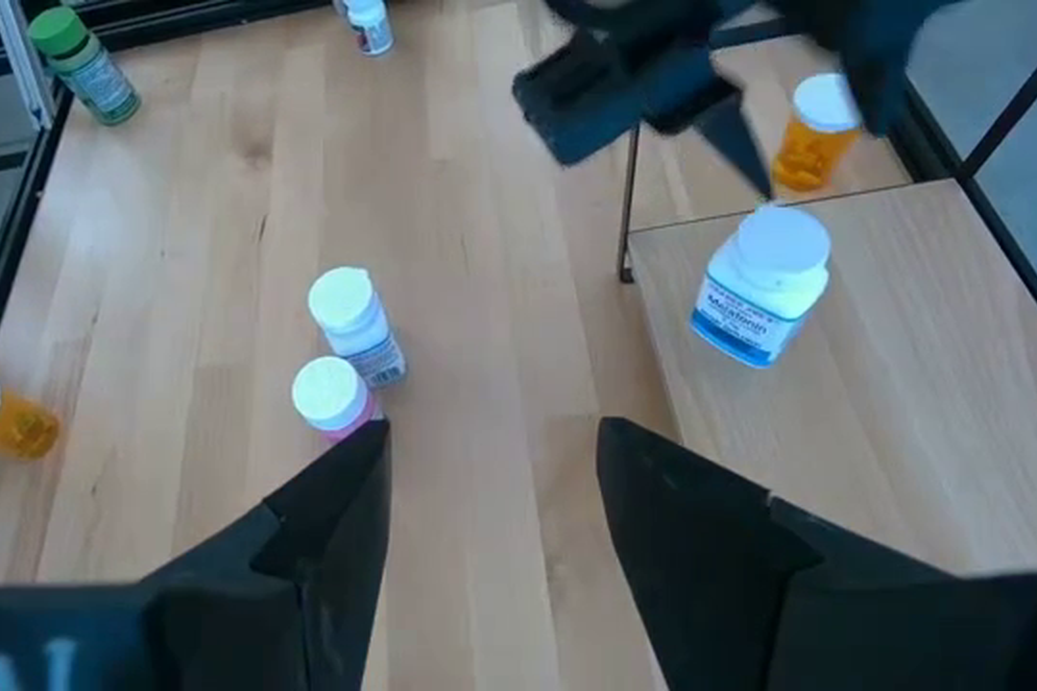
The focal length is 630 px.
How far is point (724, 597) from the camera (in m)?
0.07
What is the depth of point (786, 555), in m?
0.06
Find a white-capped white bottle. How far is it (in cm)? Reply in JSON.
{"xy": [342, 298], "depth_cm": 36.0}
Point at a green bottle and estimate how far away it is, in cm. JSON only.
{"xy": [77, 58], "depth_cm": 55.9}
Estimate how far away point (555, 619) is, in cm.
32.9
